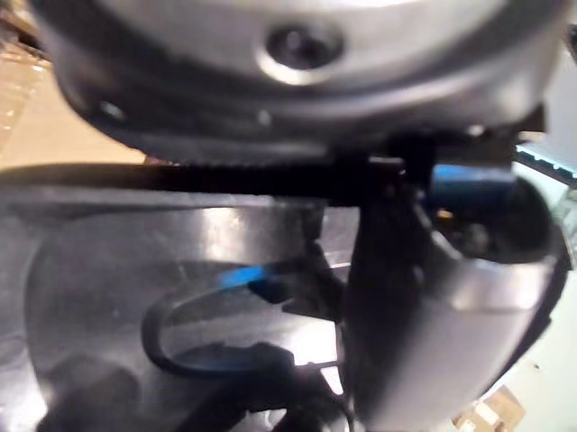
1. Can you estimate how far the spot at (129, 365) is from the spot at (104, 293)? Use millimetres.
31 millimetres
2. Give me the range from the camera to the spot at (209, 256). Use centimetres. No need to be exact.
8 centimetres
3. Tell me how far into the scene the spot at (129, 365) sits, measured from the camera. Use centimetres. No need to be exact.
9 centimetres
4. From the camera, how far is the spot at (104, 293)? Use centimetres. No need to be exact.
8 centimetres
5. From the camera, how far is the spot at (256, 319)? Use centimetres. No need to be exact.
10 centimetres
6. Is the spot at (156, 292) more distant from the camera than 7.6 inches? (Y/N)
N
